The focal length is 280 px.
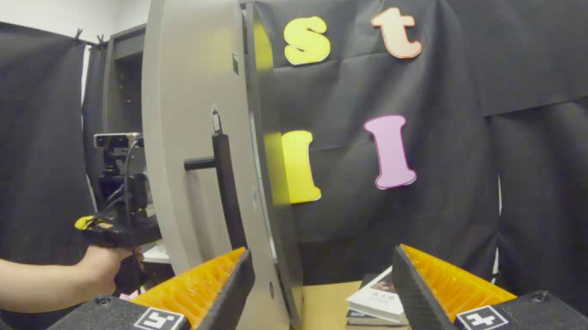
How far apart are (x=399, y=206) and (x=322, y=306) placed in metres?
0.44

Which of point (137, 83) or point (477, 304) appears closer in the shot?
point (477, 304)

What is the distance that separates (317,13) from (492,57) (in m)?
0.74

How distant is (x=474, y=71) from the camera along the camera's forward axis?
2.743 feet

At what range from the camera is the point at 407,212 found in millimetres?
849

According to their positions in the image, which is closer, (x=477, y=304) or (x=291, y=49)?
(x=477, y=304)

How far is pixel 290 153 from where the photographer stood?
0.94 m

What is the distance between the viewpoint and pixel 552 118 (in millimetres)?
530

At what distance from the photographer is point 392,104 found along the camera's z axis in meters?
0.90

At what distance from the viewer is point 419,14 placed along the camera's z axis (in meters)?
0.89

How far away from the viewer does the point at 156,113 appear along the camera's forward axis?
0.17 meters

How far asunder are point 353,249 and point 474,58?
0.93 metres

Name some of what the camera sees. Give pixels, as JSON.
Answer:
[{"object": "door", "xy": [189, 132]}]

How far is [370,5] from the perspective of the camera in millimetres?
938

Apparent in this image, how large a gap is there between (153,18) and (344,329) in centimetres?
74.2

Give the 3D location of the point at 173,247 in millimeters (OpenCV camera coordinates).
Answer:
(-88, 69, 178)

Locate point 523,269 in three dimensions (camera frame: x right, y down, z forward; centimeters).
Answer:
(79.7, 45.2, 64.8)

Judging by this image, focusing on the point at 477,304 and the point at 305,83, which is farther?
the point at 305,83
